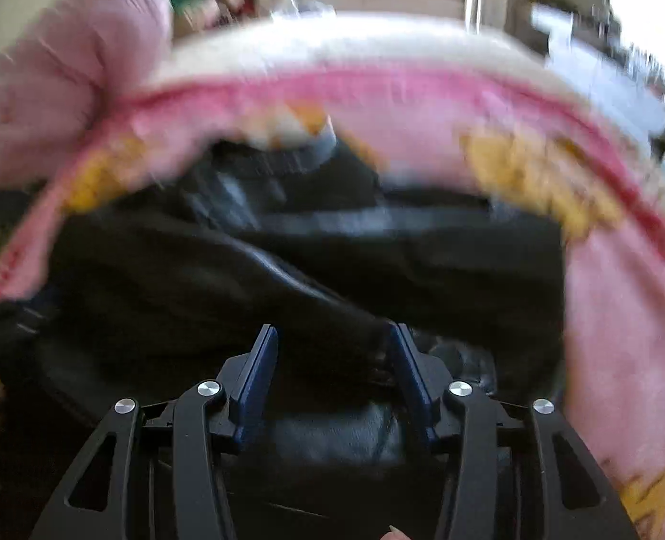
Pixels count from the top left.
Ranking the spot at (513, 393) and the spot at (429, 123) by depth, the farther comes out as the spot at (429, 123).
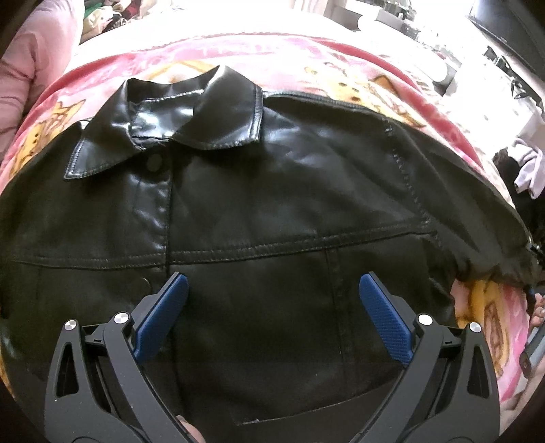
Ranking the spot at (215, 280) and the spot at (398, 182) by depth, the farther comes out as the spot at (398, 182).
